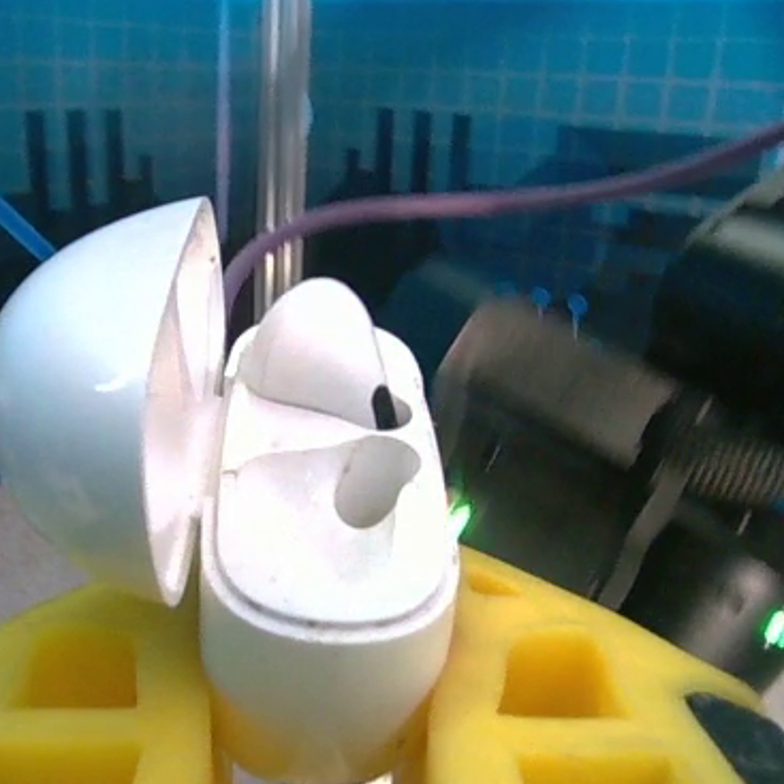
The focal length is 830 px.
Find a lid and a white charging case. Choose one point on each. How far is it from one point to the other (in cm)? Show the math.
Lid: at (101, 406), depth ≈ 5.5 cm
White charging case: at (139, 445), depth ≈ 5.4 cm
Difference across the image ≈ 0.4 cm
Depth difference = 5.5 - 5.4 = 0.1 cm
Total distance = sqrt(difference across the image^2 + depth difference^2) = sqrt(0.4^2 + 0.1^2) = 0.4 cm
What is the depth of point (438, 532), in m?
0.064
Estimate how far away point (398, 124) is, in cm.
86.7
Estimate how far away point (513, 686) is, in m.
0.068
